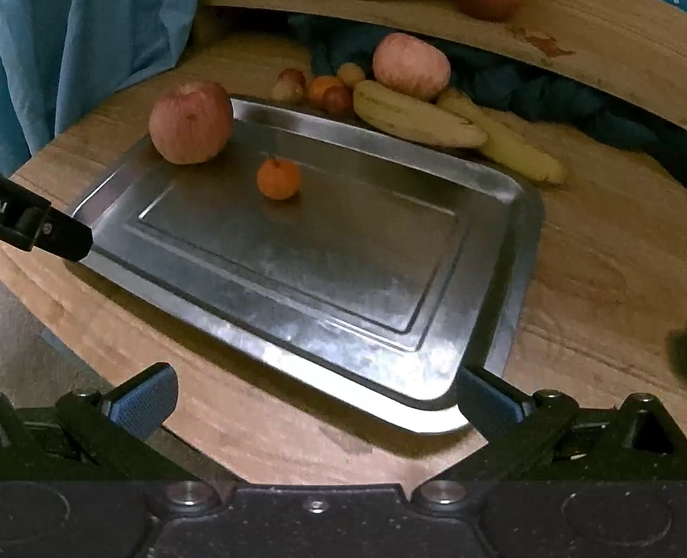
What's the distance between pixel [646, 25] and pixel [587, 232]?
a. 25.2 cm
b. 17.3 cm
=> a.
Where along the depth axis is pixel [358, 13], counting from the camera?
a. 12.1 cm
b. 7.1 cm
c. 35.1 cm
d. 20.6 cm
=> c.
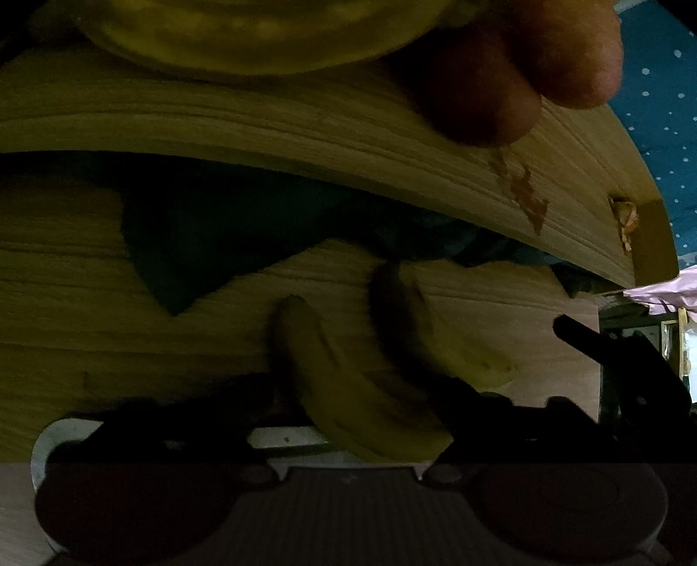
What's the distance between pixel [601, 270] and pixel [458, 308]?
a. 38.3 cm
b. 10.3 cm
c. 16.0 cm
d. 24.7 cm
=> c.
Where along the depth axis is pixel [405, 445], counting from the camera?
a. 8.1 cm
b. 4.8 cm
c. 22.8 cm
d. 13.6 cm
=> d.
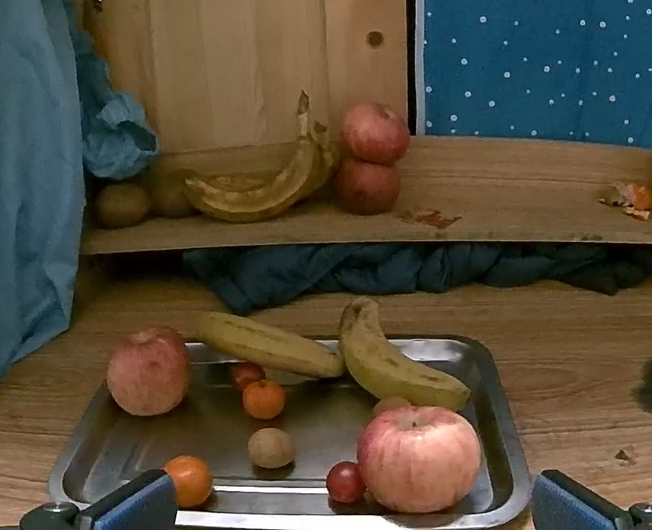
What's the distance between pixel [230, 269] and pixel [481, 104]?
a. 18.0 cm
b. 32.4 cm
=> b.
Where along the depth axis is pixel [456, 341], counting from the camera?
a. 28.0 cm
b. 43.2 cm
c. 66.6 cm
d. 18.1 cm
=> b.
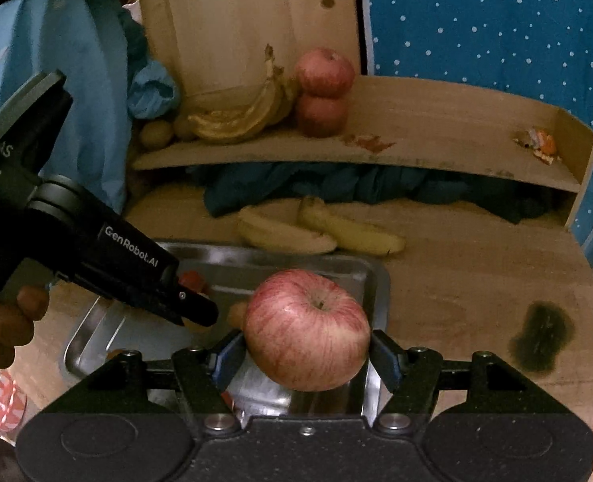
What's the distance between pixel [384, 214] and pixel [210, 121]?
a. 70.9 cm
b. 116.6 cm
c. 43.1 cm
d. 26.2 cm
=> d.
Where along the depth axis is pixel [384, 214], counting from the camera?
a. 11.0 cm
b. 19.2 cm
c. 6.2 cm
d. 33.7 cm
=> d.
